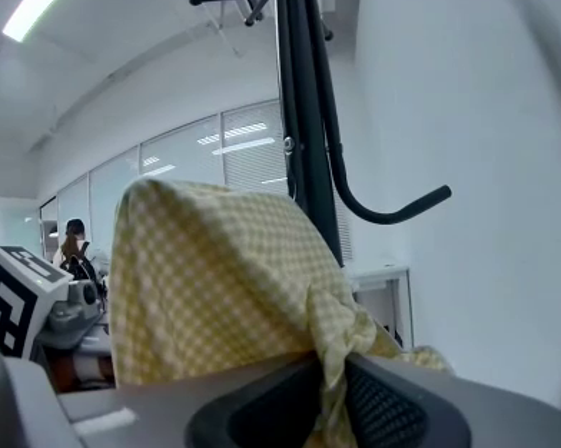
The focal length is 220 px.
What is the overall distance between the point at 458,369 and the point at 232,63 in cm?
302.9

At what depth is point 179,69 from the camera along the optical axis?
2.30 metres

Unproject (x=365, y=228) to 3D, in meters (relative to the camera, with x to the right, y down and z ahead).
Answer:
(0.703, 0.028, 1.697)

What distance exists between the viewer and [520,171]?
0.26 meters

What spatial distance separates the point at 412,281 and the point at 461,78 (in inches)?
40.63

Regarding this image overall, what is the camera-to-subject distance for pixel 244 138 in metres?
2.06

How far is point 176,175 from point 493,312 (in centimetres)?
262.9

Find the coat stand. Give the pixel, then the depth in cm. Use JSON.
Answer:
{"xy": [304, 75], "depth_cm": 18.7}

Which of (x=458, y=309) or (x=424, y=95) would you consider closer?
(x=458, y=309)

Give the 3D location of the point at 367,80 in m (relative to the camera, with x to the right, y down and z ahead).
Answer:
(0.600, -1.118, 1.415)

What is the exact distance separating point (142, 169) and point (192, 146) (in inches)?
28.82

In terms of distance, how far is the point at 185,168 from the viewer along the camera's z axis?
223.8cm

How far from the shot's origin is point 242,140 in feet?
6.78

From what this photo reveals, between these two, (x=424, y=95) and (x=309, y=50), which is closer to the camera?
(x=309, y=50)

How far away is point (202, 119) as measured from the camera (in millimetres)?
2192

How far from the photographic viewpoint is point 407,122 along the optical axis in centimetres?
83.5

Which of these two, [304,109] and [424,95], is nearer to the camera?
[304,109]

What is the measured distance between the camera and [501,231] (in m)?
0.34
